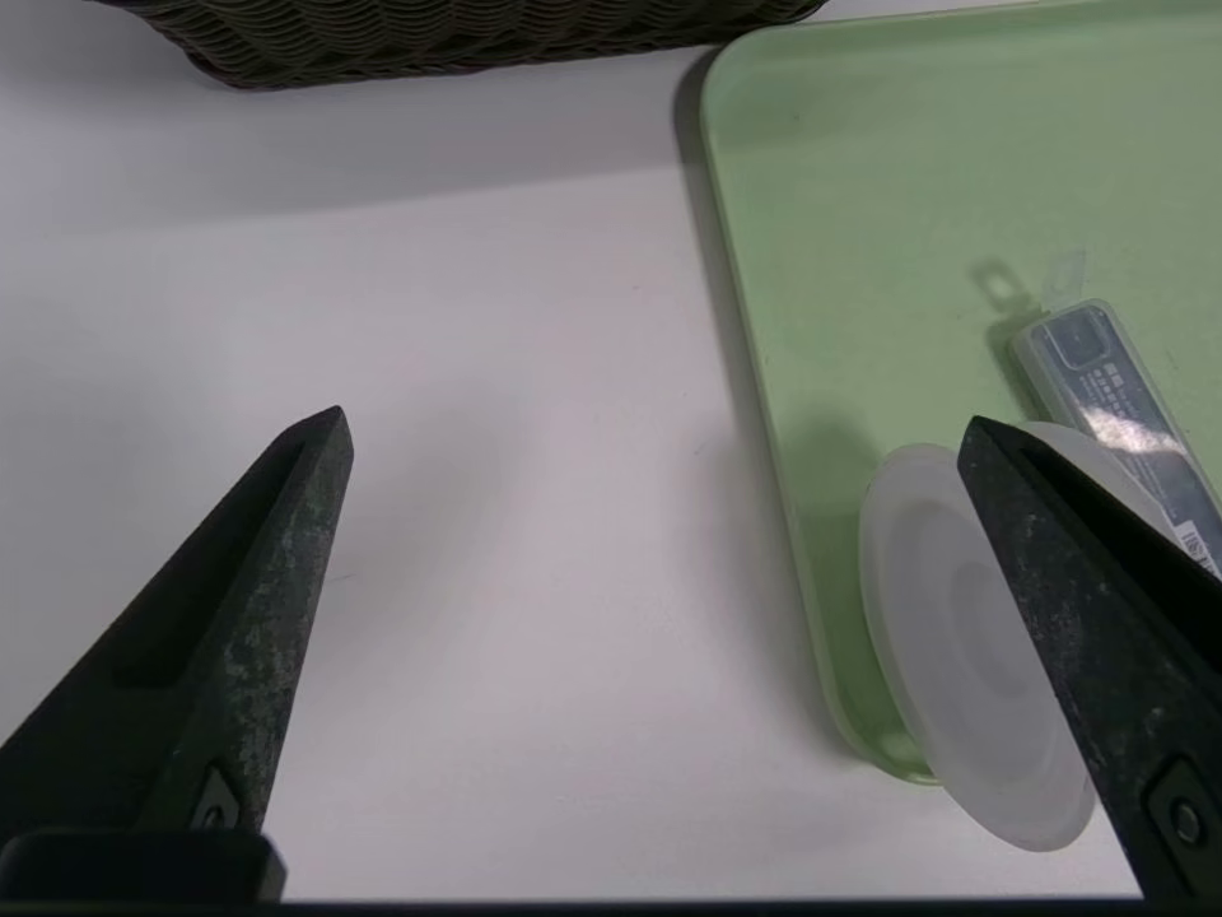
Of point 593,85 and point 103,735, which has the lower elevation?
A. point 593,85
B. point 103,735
A
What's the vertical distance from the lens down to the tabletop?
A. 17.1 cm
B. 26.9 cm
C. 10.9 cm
B
